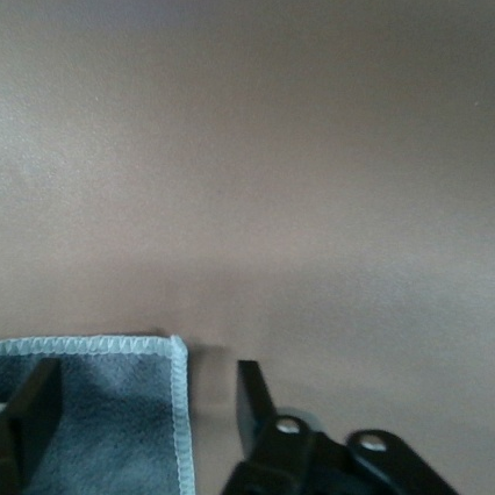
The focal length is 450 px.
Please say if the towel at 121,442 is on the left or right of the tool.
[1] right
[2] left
2

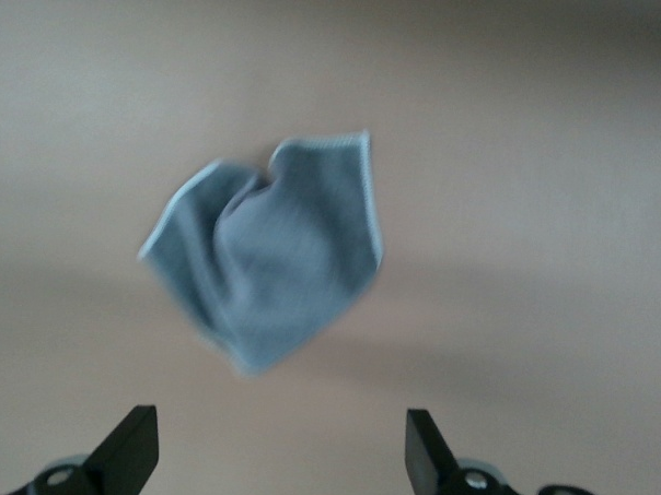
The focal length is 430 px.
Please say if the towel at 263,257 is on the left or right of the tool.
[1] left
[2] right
1

